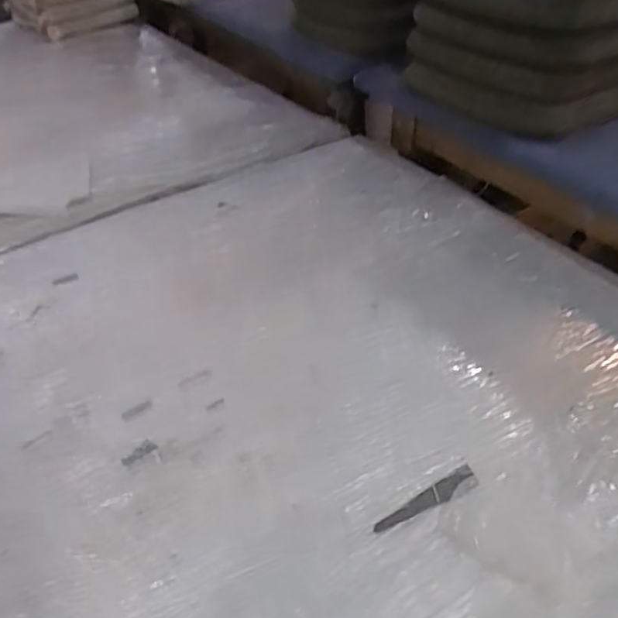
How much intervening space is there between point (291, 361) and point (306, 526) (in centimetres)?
28.8

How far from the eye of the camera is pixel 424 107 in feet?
4.563

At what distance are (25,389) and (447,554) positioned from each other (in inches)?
27.12

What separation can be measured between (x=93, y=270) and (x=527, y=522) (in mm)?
892

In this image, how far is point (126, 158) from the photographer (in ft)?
4.939

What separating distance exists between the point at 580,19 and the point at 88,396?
3.383 feet

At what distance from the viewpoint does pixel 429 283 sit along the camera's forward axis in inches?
43.43

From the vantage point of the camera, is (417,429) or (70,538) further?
(417,429)

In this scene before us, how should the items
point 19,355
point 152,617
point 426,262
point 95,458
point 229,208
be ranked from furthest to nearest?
1. point 229,208
2. point 426,262
3. point 19,355
4. point 95,458
5. point 152,617

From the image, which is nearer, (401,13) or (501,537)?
(501,537)

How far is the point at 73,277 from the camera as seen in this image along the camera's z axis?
116.0 centimetres

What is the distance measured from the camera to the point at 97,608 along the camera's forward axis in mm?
653

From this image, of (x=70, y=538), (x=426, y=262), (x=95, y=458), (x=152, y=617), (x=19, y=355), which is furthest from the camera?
(x=426, y=262)

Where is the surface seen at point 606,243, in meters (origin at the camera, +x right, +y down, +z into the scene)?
(0.540, -0.116, 1.136)

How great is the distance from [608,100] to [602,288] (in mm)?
383

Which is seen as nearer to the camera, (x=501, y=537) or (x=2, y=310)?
(x=501, y=537)

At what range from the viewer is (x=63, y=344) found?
1.011m

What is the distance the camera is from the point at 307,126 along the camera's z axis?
1.603 meters

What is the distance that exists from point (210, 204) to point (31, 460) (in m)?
0.701

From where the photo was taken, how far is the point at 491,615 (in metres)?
0.646

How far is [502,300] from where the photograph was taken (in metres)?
1.050

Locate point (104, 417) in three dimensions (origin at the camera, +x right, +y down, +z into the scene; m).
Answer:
(-0.314, 0.167, 0.877)

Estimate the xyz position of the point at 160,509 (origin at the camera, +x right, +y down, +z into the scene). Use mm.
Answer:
(-196, 263, 753)
